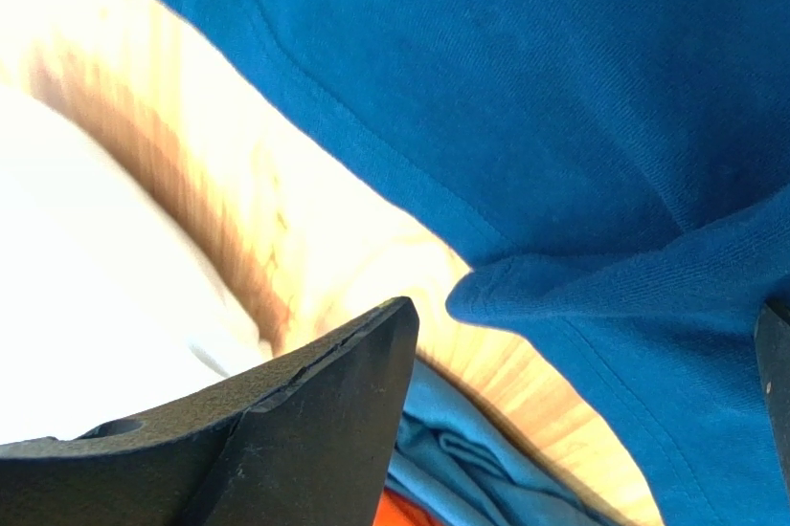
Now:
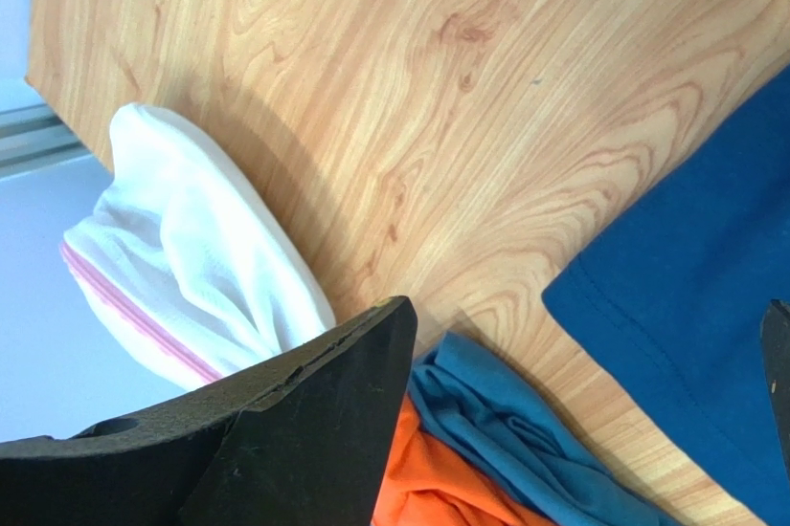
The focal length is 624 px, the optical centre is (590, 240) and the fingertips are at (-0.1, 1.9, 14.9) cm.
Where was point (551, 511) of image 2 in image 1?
out of view
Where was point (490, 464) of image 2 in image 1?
[417, 496]
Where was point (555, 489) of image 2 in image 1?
[496, 524]
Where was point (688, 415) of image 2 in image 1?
[651, 432]
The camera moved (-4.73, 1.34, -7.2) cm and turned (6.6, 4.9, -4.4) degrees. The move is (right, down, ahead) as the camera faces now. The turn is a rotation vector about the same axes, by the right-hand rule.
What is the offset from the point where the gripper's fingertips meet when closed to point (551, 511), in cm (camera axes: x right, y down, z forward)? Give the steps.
In image 1: out of view, so can't triangulate
Estimated depth ~ 28.4 cm
Right of the camera = (x - centre x) * depth / focal length = (551 - 590) * 28.4 / 624 = -1.8 cm
Down from the camera = (y - centre y) * depth / focal length = (511 - 240) * 28.4 / 624 = 12.3 cm
From the fingertips = (right, down, depth) - fingertips = (-1.8, 12.3, 28.4) - (-0.1, 1.9, 14.9) = (-1.7, 10.4, 13.5) cm
Between the fingers? no
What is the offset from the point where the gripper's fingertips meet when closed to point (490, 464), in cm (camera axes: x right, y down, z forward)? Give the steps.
In image 1: (417, 496)
Lens distortion: small
Corrected for the turn = (417, 496) rotated by (-6.6, -4.9, 4.4) degrees = (322, 576)
Parallax in x = 322 - 490 = -168 px
Pixels from centre = 322 - 590 = -268 px
Depth = (focal length * move right - pixels from centre * move ahead) / parallax = (624 * (-4.73) - (-268) * (-7.2)) / (-168) = (-2951.52 - 1929.6) / (-168) = -4881.12 / (-168) = 29.1 cm
Right of the camera = (x - centre x) * depth / focal length = (490 - 590) * 29.1 / 624 = -4.7 cm
Down from the camera = (y - centre y) * depth / focal length = (464 - 240) * 29.1 / 624 = 10.4 cm
From the fingertips = (right, down, depth) - fingertips = (-4.7, 10.4, 29.1) - (-0.1, 1.9, 14.9) = (-4.6, 8.5, 14.2) cm
Between the fingers? no
